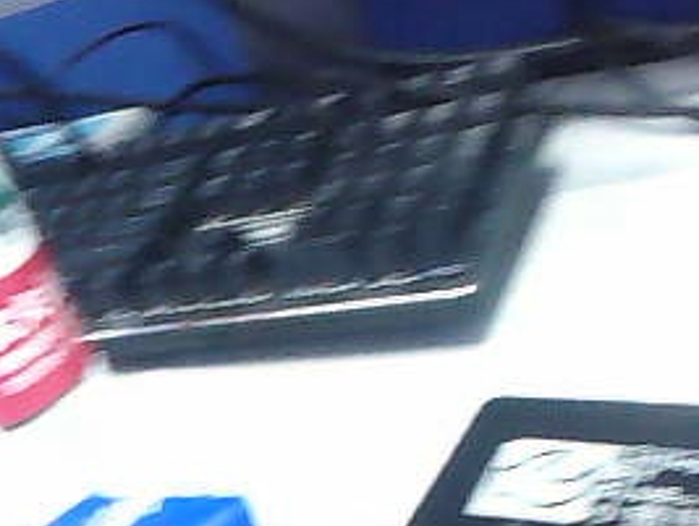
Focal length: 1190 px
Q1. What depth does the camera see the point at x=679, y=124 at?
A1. Somewhere near 51.1 centimeters.

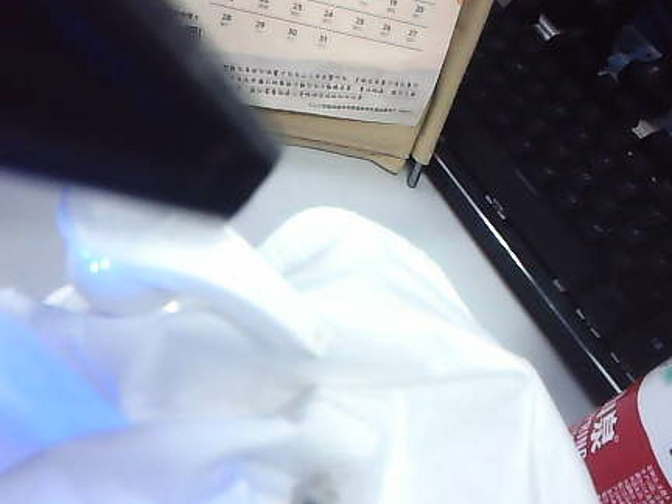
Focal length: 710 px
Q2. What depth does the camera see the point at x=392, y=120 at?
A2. Somewhere near 34.4 centimeters.

